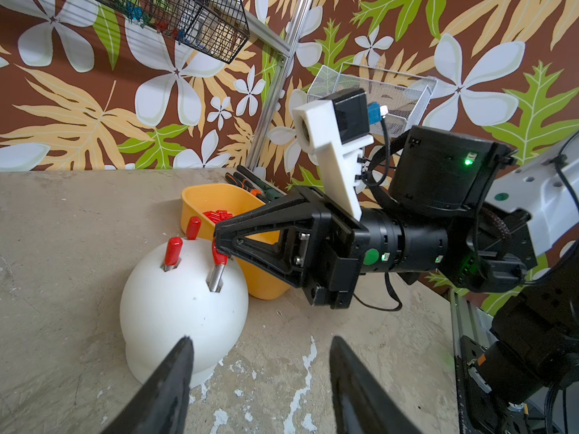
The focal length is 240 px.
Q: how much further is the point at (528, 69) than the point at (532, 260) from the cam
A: 307 millimetres
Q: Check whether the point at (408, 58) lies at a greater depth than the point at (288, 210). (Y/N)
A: Y
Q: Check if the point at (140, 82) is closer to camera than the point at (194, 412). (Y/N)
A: N
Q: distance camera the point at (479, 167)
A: 203 millimetres
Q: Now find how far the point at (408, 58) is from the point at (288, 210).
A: 672 millimetres
